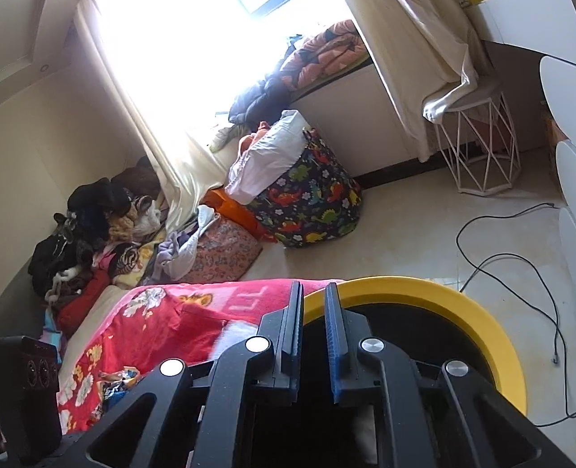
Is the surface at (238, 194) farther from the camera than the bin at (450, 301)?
Yes

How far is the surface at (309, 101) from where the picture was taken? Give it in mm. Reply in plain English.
Somewhere near 1313 mm.

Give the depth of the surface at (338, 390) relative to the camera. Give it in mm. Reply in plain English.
That's 69 mm.

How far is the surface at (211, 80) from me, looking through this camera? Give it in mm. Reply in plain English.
1969 mm, roughly.

